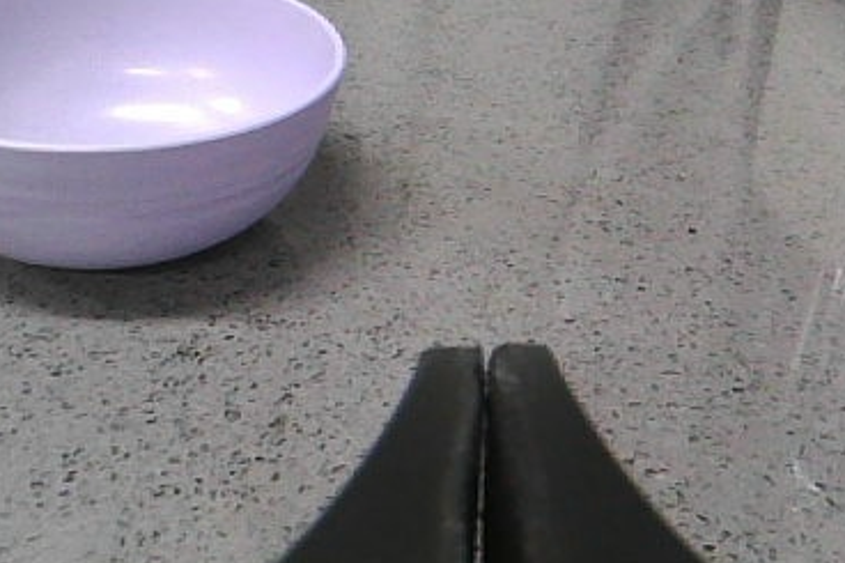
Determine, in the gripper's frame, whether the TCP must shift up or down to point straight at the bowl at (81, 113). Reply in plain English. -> In the gripper frame, pointing straight at the bowl at (81, 113) requires the gripper to move down.
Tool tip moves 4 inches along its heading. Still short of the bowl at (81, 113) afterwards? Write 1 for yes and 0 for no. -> 1
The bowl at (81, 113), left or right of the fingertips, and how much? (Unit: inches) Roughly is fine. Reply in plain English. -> The left-right offset of the bowl at (81, 113) with respect to the end effector is 5 inches left.
